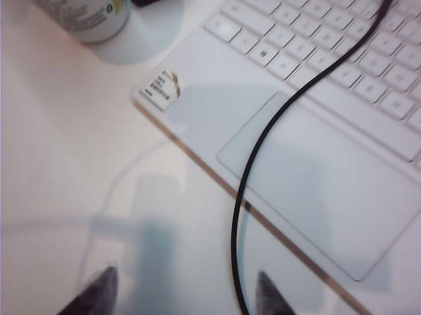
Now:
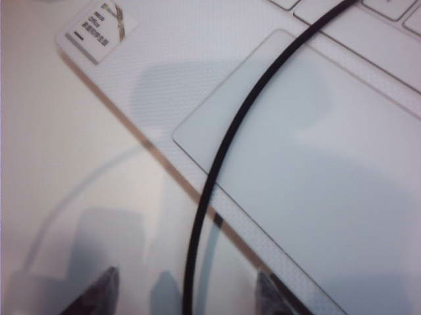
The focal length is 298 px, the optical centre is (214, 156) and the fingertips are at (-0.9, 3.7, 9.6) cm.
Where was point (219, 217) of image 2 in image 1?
[248, 204]
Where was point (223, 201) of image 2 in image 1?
[251, 195]
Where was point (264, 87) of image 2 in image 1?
[272, 127]
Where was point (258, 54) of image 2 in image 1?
[267, 107]
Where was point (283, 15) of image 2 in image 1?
[281, 83]
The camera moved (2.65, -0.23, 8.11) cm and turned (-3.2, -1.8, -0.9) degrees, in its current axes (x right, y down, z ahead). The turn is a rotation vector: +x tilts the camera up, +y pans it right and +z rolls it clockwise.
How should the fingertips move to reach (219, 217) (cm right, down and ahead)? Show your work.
In image 1: (248, 204)
Lens distortion: small
Without the rotation = (248, 204) rotated by (3.2, 1.8, 0.9) degrees = (257, 188)
Disparity in x = 257 - 219 = 38 px
Pixels from centre = 257 - 214 = 43 px
Depth = (focal length × move right - pixels from centre × move ahead) / disparity = (298 × 2.65 - 43 × 8.11) / 38 = (789.7 - 348.73) / 38 = 440.97 / 38 = 11.6 cm
Right of the camera = (x - centre x) × depth / focal length = (219 - 214) × 11.6 / 298 = 0.2 cm
Down from the camera = (y - centre y) × depth / focal length = (217 - 156) × 11.6 / 298 = 2.4 cm
Offset = (right, down, depth) - fingertips = (0.2, 2.4, 11.6) - (-0.9, 3.7, 9.6) = (1.1, -1.3, 2.0) cm
Between the fingers? no
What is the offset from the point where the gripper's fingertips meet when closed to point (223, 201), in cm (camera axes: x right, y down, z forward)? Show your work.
In image 1: (251, 195)
Lens distortion: small
Without the rotation = (251, 195) rotated by (3.2, 1.8, 0.9) degrees = (260, 179)
Disparity in x = 260 - 223 = 37 px
Pixels from centre = 260 - 214 = 46 px
Depth = (focal length × move right - pixels from centre × move ahead) / disparity = (298 × 2.65 - 46 × 8.11) / 37 = (789.7 - 373.06) / 37 = 416.64 / 37 = 11.3 cm
Right of the camera = (x - centre x) × depth / focal length = (223 - 214) × 11.3 / 298 = 0.3 cm
Down from the camera = (y - centre y) × depth / focal length = (201 - 156) × 11.3 / 298 = 1.7 cm
Offset = (right, down, depth) - fingertips = (0.3, 1.7, 11.3) - (-0.9, 3.7, 9.6) = (1.2, -2.0, 1.7) cm
Between the fingers? no
